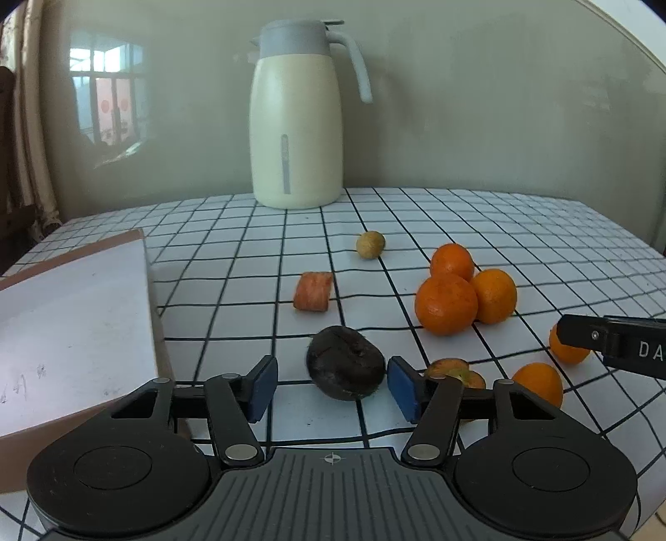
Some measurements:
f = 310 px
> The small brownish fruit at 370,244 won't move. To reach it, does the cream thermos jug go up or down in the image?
down
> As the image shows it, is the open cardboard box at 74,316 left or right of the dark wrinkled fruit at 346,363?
left
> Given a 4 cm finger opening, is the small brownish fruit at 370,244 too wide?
No
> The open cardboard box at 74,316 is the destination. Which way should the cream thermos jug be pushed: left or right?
left
